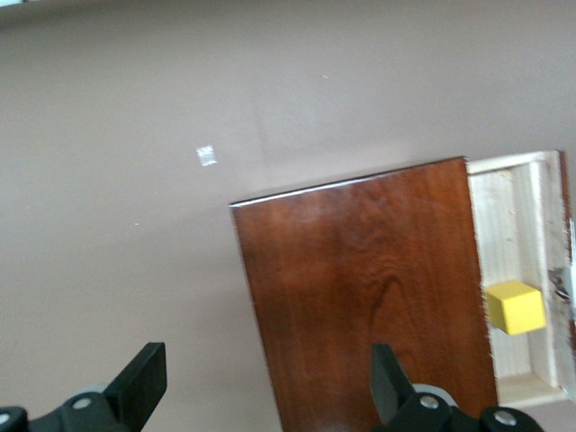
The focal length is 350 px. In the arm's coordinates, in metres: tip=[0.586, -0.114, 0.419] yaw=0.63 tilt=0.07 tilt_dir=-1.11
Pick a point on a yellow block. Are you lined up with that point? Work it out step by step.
Yellow block: at (515, 303)
Where the gripper would land: (283, 247)
Error right in the picture ≈ 0.286 m
Error up in the picture ≈ -0.088 m
Picture right, in the arm's axes = (cos(yaw), sin(yaw)) = (cos(0.63), sin(0.63)) = (0.808, 0.589)
Picture up, in the arm's axes = (-sin(yaw), cos(yaw)) = (-0.589, 0.808)
Move = error right × picture right + error up × picture up = 0.286 × (0.808, 0.589) + (-0.088) × (-0.589, 0.808) = (0.283, 0.097) m
New position = tip + move = (0.586, -0.114) + (0.283, 0.097) = (0.869, -0.017) m
Distance to move = √(0.283² + 0.097²) = 0.299 m
Lined up (within 0.02 m)? 0.299 ≥ 0.02, so no
